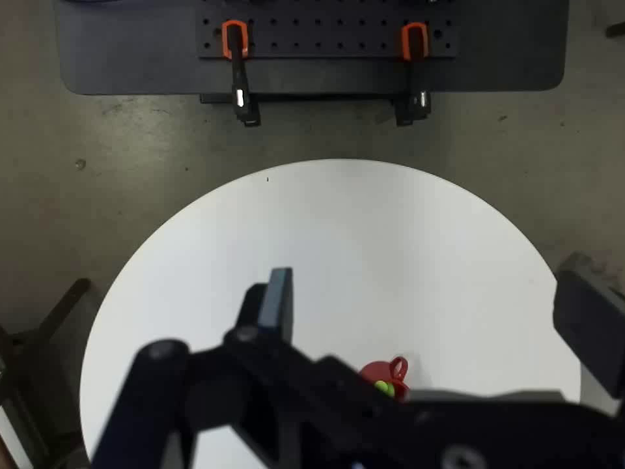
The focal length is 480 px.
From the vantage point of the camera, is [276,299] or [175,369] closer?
[175,369]

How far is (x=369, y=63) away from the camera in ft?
1.825

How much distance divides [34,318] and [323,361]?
72.04 inches

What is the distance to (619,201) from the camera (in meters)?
1.658

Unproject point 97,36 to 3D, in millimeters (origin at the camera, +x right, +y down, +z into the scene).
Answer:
(-242, -224, 551)

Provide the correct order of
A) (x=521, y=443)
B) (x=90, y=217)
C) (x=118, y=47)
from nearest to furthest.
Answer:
(x=521, y=443) < (x=118, y=47) < (x=90, y=217)

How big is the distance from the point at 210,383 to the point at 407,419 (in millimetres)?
48

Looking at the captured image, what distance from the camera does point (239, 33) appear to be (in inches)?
21.12

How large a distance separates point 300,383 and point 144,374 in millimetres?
34

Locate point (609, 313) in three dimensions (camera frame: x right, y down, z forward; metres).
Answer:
(0.082, 0.022, 0.128)

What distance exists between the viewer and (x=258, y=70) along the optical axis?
1.816 ft

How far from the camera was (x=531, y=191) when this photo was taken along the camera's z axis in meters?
1.637

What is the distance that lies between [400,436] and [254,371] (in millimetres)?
38

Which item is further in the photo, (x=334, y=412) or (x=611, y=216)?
(x=611, y=216)

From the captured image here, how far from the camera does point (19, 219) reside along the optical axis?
158.4 cm

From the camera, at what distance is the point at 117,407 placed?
0.304 ft

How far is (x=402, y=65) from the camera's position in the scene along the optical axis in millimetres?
559
